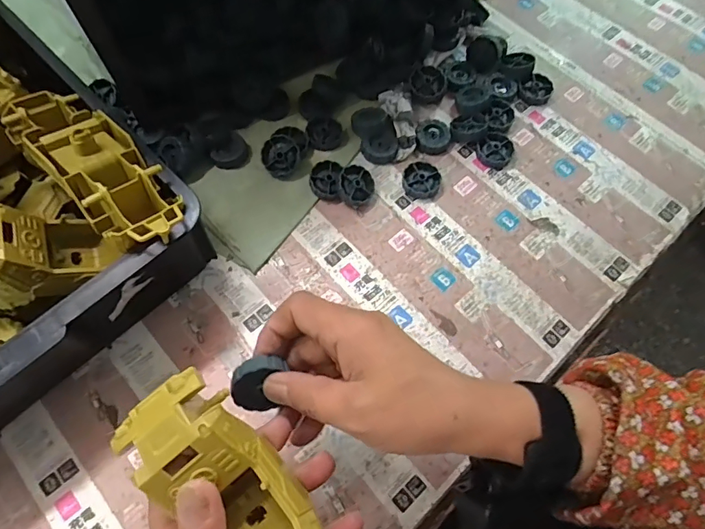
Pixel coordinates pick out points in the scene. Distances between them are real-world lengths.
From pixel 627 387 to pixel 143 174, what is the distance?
1.105 ft

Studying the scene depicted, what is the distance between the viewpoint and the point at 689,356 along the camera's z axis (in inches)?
40.58

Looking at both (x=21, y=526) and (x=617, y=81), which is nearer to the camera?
(x=21, y=526)

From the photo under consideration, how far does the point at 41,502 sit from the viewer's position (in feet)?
1.11

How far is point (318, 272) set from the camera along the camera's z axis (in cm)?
42.6

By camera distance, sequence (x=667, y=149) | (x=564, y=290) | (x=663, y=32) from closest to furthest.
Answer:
(x=564, y=290), (x=667, y=149), (x=663, y=32)

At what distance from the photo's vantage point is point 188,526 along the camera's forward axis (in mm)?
213

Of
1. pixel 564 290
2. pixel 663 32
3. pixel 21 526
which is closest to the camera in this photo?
pixel 21 526

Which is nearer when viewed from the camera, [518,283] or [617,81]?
[518,283]

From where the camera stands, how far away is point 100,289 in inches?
12.01

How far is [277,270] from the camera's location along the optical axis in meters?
0.42

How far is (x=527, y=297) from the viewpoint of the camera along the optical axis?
0.42m

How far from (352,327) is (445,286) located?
0.636 ft

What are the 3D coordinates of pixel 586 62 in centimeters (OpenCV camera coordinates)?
(28.3, -24.4, 54.4)

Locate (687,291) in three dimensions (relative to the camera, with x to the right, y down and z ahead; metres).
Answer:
(0.782, 0.063, 1.052)

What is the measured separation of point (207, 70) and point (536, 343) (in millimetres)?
407

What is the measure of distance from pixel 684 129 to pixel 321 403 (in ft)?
1.66

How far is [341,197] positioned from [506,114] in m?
0.21

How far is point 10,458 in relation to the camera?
349 mm

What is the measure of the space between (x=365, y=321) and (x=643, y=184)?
0.38 metres

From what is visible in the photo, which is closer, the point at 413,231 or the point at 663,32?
the point at 413,231

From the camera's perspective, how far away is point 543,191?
0.47 meters

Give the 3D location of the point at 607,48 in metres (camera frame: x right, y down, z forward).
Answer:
(0.308, -0.260, 0.545)
